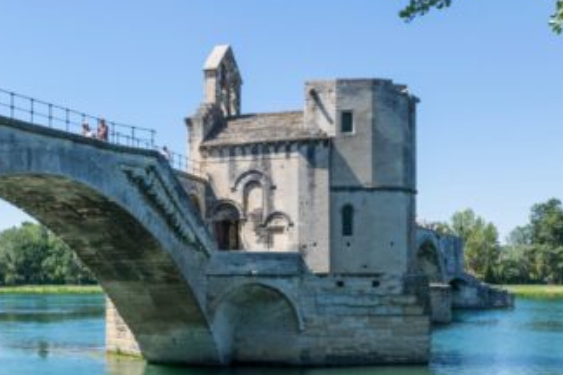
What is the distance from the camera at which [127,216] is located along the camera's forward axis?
25.5 m

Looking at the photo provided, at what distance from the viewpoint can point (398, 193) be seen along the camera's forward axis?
32.1 meters

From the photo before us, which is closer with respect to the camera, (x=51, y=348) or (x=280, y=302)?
(x=280, y=302)

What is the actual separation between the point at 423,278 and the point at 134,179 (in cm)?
1240

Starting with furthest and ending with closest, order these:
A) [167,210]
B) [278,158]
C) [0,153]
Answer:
[278,158], [167,210], [0,153]

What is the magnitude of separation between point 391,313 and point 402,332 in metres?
0.85

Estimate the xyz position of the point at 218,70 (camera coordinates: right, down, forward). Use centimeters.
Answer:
(-295, -541, 3615)

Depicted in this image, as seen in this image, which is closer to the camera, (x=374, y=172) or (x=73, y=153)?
(x=73, y=153)

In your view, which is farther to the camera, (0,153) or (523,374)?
(523,374)

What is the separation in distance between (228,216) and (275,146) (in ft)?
12.0

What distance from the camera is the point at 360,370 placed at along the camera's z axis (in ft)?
97.0

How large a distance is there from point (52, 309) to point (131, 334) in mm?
37055

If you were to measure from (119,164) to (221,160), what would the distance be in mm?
9345

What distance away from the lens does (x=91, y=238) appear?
89.5 ft

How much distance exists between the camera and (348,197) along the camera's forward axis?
32.0 metres

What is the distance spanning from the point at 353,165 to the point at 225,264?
6761 mm

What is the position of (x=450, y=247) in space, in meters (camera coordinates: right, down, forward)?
(15.07, 5.38, 69.38)

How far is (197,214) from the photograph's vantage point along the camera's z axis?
96.7 ft

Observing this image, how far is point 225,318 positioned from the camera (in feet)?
102

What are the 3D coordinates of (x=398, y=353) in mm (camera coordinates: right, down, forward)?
(4638, 6569, 30456)

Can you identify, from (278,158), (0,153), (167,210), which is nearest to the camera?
(0,153)

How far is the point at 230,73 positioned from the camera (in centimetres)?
3790

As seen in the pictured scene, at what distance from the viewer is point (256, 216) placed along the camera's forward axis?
32.9 m
